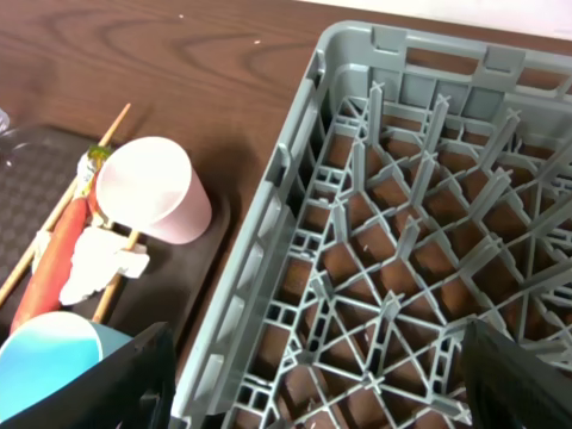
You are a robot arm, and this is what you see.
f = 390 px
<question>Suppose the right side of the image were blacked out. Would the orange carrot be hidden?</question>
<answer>no</answer>
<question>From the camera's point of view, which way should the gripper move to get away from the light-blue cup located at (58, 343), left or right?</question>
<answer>right</answer>
